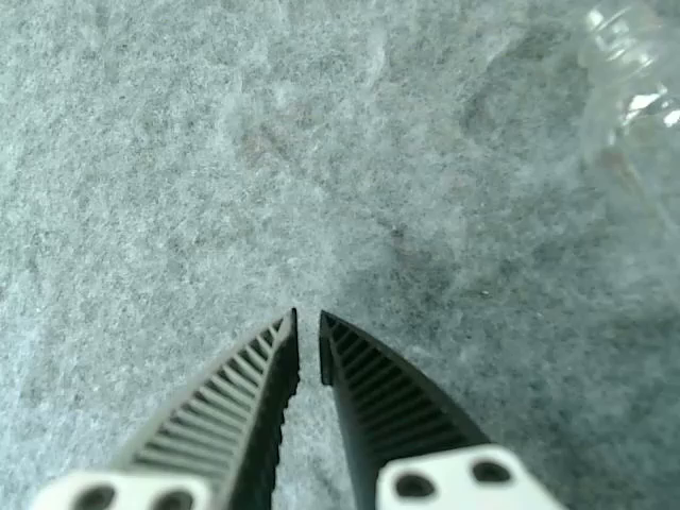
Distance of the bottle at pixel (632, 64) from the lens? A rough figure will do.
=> The z-distance from the camera to the bottle at pixel (632, 64) is 13 cm.
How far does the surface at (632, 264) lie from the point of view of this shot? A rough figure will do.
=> The range from the camera to the surface at (632, 264) is 12 cm.
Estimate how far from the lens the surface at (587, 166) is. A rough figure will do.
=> The depth of the surface at (587, 166) is 12 cm.
